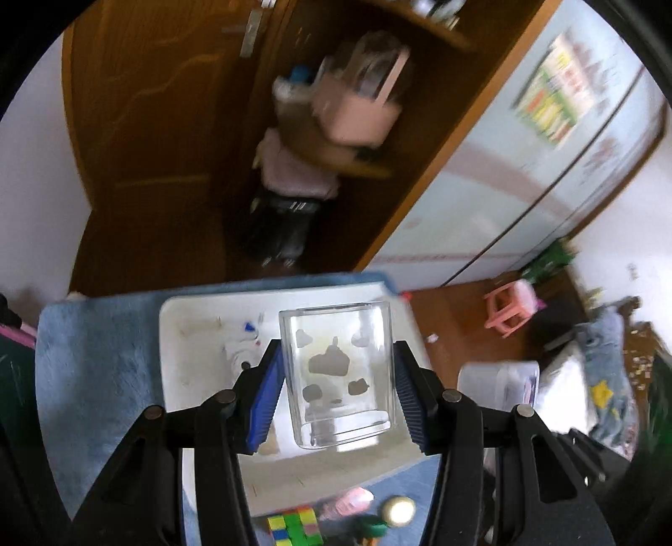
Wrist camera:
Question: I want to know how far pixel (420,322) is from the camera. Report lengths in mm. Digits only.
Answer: 1329

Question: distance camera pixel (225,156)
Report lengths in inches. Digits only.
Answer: 39.4

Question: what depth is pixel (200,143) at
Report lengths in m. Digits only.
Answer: 0.891

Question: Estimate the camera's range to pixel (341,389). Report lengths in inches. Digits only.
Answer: 4.8

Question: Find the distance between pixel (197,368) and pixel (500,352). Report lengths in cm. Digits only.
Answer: 179.3

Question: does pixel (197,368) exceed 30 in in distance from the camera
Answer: No.

